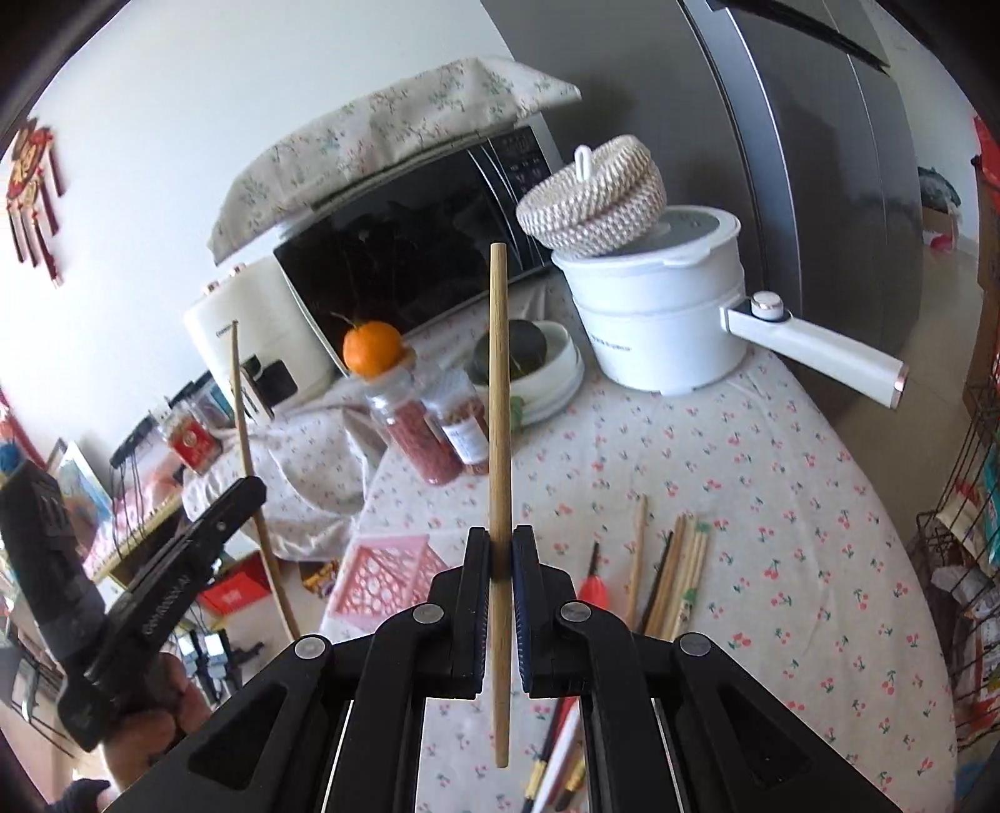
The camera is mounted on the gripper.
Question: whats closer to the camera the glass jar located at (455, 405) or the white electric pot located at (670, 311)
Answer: white electric pot

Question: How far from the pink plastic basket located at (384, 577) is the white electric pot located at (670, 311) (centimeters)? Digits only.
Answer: 37.7

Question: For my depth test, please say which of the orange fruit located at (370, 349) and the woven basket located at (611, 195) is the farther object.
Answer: orange fruit

